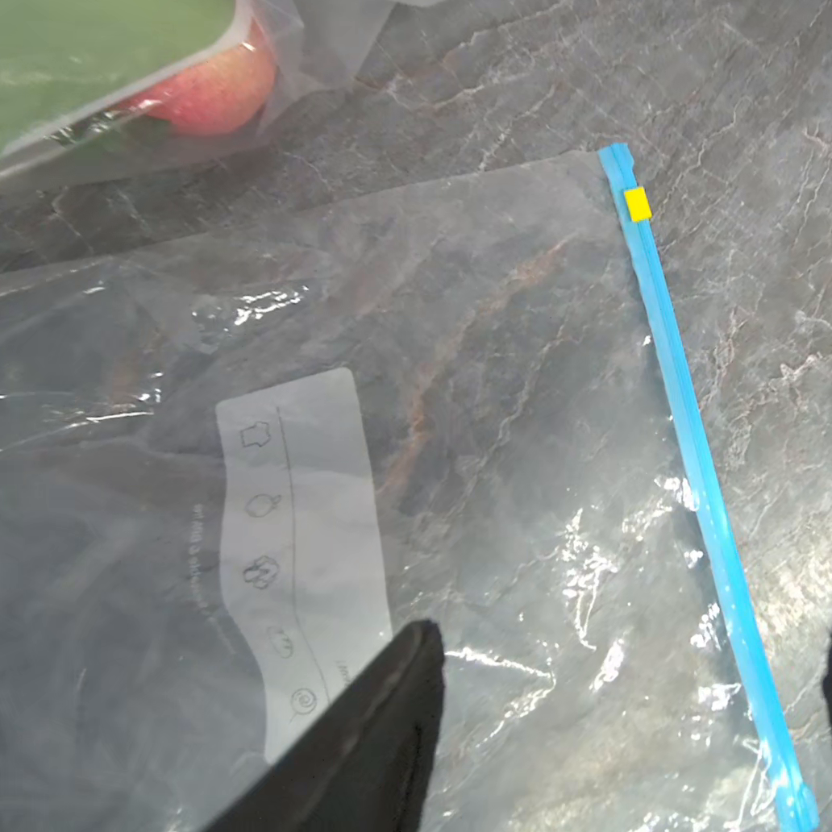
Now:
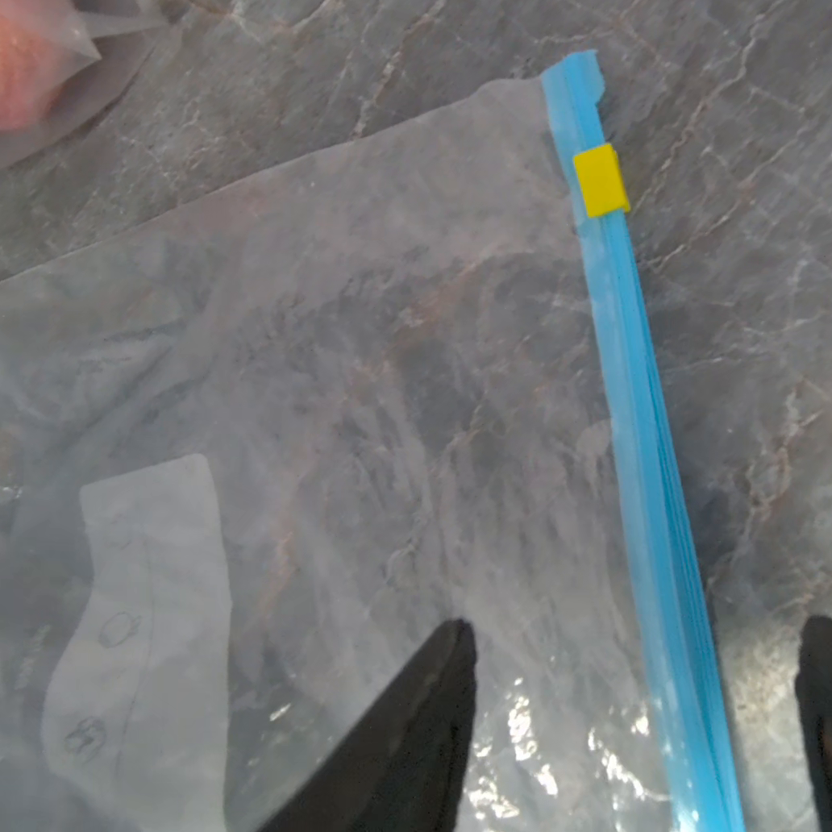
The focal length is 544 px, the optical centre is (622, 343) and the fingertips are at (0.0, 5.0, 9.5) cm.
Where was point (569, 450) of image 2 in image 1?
[620, 348]
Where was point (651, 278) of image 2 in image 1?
[661, 256]
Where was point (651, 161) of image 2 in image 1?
[657, 199]
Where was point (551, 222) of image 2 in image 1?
[603, 226]
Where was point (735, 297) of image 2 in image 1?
[702, 266]
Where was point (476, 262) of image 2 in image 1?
[559, 245]
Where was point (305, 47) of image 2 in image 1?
[443, 117]
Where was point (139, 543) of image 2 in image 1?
[293, 429]
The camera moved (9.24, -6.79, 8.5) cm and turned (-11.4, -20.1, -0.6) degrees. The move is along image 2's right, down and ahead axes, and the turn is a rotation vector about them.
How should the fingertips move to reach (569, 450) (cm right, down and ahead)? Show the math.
Same point in image 1: (620, 348)
Lens distortion: small
Without the rotation = (620, 348) rotated by (11.4, 20.1, 0.6) degrees = (822, 235)
Shift in x = 822 - 569 = 253 px
Pixels from centre = 822 - 622 = 200 px
Depth = (focal length * move right - pixels from centre * move ahead) / shift = (544 * 9.24 - 200 * 8.5) / 253 = (5026.56 - 1700) / 253 = 3326.56 / 253 = 13.1 cm
Right of the camera ~ -1.3 cm
Down from the camera ~ 2.4 cm
From the fingertips = (right, down, depth) - fingertips = (-1.3, 2.4, 13.1) - (0.0, 5.0, 9.5) = (-1.3, -2.6, 3.6) cm
Between the fingers? no
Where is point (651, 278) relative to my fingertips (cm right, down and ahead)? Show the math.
Same point in image 1: (661, 256)
Lens distortion: small
Without the rotation = (661, 256) rotated by (11.4, 20.1, 0.6) degrees = (878, 126)
Shift in x = 878 - 651 = 227 px
Pixels from centre = 878 - 622 = 256 px
Depth = (focal length * move right - pixels from centre * move ahead) / shift = (544 * 9.24 - 256 * 8.5) / 227 = (5026.56 - 2176) / 227 = 2850.56 / 227 = 12.6 cm
Right of the camera = (x - centre x) * depth / focal length = (651 - 622) * 12.6 / 544 = 0.7 cm
Down from the camera = (y - centre y) * depth / focal length = (278 - 343) * 12.6 / 544 = -1.5 cm
From the fingertips = (right, down, depth) - fingertips = (0.7, -1.5, 12.6) - (0.0, 5.0, 9.5) = (0.7, -6.5, 3.1) cm
Between the fingers? no
